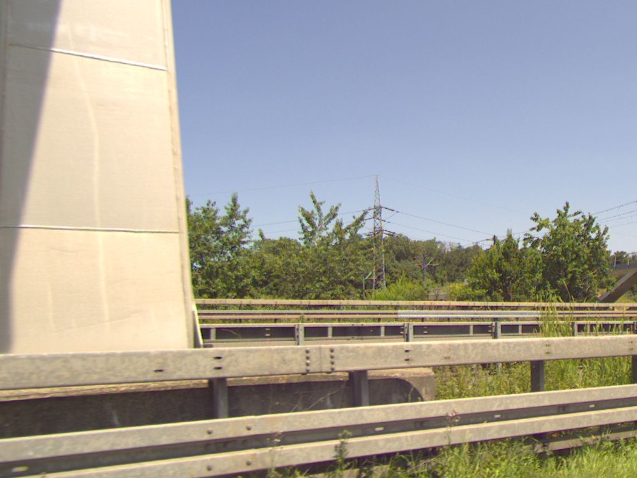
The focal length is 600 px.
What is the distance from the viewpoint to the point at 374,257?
28.0 meters

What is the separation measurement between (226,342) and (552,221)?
34600 mm

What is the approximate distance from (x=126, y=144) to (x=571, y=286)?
111ft

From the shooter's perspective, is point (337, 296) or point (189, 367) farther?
point (337, 296)

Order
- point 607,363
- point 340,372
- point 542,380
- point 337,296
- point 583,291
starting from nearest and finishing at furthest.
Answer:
point 340,372, point 542,380, point 607,363, point 337,296, point 583,291

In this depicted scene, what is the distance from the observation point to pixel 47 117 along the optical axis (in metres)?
4.34

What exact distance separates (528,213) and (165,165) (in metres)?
32.2

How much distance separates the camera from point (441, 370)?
517 cm

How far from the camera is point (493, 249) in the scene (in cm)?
3092

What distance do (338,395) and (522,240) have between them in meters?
28.8

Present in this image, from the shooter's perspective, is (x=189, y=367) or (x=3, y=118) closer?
(x=189, y=367)

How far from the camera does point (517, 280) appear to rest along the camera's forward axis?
3088 cm

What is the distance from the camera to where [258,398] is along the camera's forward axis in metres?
4.09

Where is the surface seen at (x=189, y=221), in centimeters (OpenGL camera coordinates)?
(-511, 63, -2587)

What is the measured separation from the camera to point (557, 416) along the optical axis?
4.37 metres

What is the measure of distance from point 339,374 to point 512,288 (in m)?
28.3

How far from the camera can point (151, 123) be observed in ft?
14.9

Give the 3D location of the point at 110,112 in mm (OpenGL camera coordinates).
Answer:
(-1387, 815, -4489)

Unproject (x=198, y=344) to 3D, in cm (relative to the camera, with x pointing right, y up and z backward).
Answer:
(-74, -65, -396)

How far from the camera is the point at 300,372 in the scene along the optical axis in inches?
165

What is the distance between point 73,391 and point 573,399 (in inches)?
143

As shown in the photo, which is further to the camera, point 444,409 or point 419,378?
point 419,378

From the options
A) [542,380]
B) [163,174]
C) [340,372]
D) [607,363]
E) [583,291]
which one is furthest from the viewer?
[583,291]
